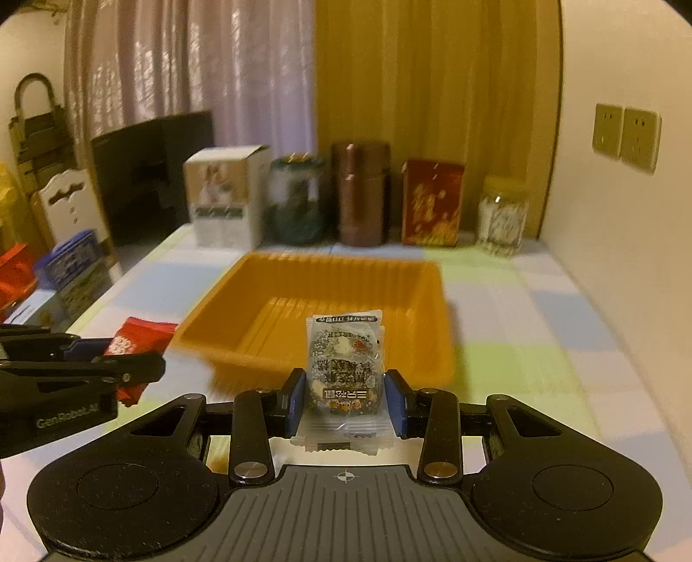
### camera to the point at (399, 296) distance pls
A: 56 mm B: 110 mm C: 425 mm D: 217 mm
C: 425 mm

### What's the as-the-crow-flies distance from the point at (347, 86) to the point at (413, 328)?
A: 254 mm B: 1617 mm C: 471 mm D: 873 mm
C: 471 mm

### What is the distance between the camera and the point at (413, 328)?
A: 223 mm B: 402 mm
B: 402 mm

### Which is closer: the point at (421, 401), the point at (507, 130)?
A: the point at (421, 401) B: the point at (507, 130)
A: the point at (421, 401)

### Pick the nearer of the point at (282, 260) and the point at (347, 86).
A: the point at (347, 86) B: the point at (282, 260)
B: the point at (282, 260)

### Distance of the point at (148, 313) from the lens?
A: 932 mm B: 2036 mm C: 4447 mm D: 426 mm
D: 426 mm

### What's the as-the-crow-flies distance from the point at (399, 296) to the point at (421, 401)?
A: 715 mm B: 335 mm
B: 335 mm

